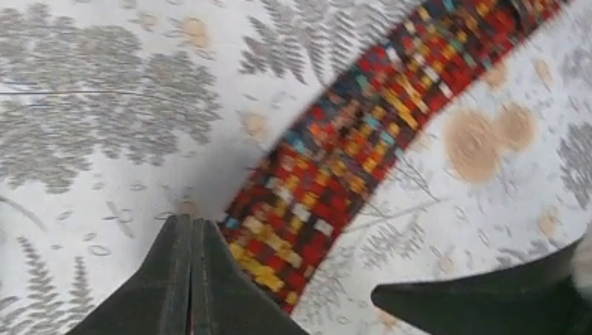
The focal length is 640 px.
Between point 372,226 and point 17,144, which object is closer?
point 17,144

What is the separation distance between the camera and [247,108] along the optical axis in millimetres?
344

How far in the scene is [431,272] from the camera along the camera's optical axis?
39.5 centimetres

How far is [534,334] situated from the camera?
9.29 inches

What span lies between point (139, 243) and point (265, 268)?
0.063 m

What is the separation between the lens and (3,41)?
0.282 meters

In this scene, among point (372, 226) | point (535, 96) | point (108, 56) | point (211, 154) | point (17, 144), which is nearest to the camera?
point (17, 144)

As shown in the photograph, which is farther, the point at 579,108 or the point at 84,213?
the point at 579,108

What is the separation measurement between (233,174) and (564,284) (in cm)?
17.2

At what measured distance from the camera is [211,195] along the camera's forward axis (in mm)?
328

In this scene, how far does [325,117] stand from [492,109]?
13.2 centimetres

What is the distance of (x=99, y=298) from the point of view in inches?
11.54

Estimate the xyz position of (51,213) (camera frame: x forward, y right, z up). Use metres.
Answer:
(0.286, -0.113, -0.021)

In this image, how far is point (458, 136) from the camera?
0.418 m

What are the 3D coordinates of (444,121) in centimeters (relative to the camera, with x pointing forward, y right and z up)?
(41.3, 9.0, 2.8)

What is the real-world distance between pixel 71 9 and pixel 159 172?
91 mm

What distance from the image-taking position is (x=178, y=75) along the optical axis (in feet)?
1.067

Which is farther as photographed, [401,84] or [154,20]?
[401,84]

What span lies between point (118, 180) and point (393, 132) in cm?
16.1

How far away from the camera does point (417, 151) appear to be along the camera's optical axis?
1.312ft

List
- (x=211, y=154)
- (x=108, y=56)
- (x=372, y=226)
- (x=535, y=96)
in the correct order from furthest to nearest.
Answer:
1. (x=535, y=96)
2. (x=372, y=226)
3. (x=211, y=154)
4. (x=108, y=56)

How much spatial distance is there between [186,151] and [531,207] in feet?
0.793

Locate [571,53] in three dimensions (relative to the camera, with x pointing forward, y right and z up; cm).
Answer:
(47.9, 19.1, 8.1)
